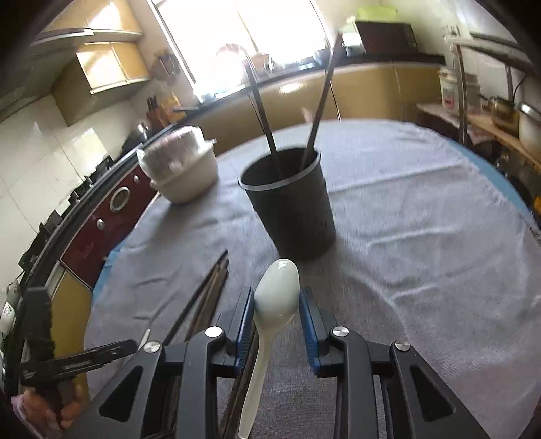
How far does the black utensil holder @ (290, 209) extend at its longest? Give it in centimetres. -> 11.9
For my lab report, what is the width of the black utensil holder @ (290, 209)? Give it in centimetres. -> 6.9
Work out how far the black utensil holder @ (290, 209) is from the camera's viewpoint. Give it in centimetres. -> 17.6
